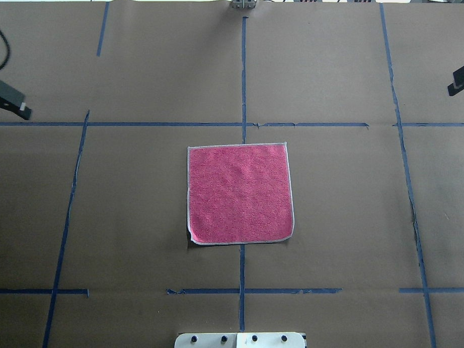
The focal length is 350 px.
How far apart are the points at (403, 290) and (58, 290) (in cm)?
74.2
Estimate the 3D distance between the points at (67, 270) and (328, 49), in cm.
85.6
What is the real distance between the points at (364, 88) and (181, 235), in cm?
60.3
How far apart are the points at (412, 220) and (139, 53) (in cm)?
82.6
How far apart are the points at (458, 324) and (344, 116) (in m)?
0.526
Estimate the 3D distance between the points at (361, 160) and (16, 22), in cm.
102.9
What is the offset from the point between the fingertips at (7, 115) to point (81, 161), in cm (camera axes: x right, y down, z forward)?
4.3, 8.4, 19.6
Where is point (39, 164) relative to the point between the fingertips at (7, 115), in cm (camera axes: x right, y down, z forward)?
-5.7, 9.1, 19.4
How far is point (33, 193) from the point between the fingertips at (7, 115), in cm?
23.7
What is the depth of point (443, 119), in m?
0.902
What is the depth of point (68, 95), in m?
0.927
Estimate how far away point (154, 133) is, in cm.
88.9
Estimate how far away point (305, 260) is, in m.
0.780
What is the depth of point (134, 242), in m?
0.790
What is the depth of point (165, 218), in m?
0.811
